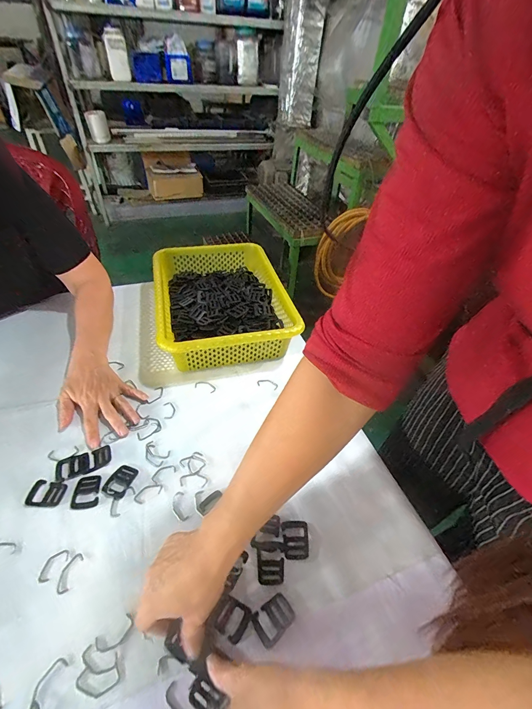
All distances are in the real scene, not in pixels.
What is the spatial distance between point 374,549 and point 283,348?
0.349m

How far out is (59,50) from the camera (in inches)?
64.49

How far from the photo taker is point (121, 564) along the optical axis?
366 mm

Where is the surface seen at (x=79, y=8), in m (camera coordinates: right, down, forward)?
(-0.821, -1.525, 1.409)

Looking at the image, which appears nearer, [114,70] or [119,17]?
[119,17]

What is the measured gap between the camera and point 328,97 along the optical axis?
83.48 inches

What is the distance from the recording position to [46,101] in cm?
164.9

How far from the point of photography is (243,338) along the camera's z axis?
0.545 metres

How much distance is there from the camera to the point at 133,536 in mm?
388

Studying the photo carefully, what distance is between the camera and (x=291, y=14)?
178.3cm

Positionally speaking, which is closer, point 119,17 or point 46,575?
point 46,575

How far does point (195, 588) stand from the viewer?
0.279 m

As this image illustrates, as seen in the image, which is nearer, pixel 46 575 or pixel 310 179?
pixel 46 575

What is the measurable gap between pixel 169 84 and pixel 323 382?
2531mm

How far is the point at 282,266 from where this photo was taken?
2.255 meters

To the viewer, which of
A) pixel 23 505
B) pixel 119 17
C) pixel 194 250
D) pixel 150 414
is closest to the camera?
pixel 23 505

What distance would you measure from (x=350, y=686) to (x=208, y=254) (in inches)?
30.12

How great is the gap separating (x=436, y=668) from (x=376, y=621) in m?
0.163

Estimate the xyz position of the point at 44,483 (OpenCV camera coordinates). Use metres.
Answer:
(-0.293, 0.171, 0.424)

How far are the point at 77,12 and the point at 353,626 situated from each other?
2361 mm

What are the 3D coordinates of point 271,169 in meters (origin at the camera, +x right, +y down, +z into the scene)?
(0.043, -1.408, 2.431)

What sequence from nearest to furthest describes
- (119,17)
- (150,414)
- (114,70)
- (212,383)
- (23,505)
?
(23,505), (150,414), (212,383), (119,17), (114,70)

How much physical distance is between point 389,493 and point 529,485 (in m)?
0.176
